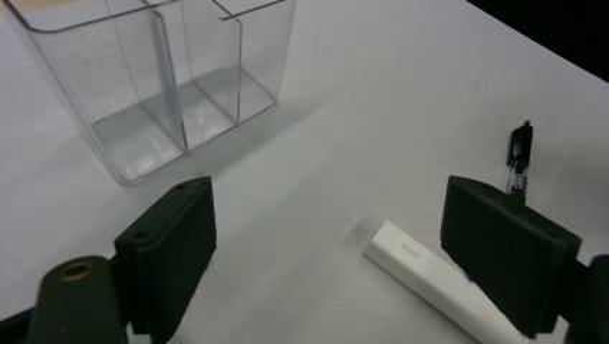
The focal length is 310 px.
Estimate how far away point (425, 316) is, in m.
0.175
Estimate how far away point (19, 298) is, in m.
0.143
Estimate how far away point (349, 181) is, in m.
0.217
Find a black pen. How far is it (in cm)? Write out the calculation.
Pixel: (519, 162)
Edges: (507, 157), (529, 160)
Size in the image = √((529 - 507)² + (160 - 157)²) = 22 px
Actual size ≈ 1.7 cm
Depth = focal length · actual size / size in the image = 310 · 1.7 / 22 = 24.0 cm
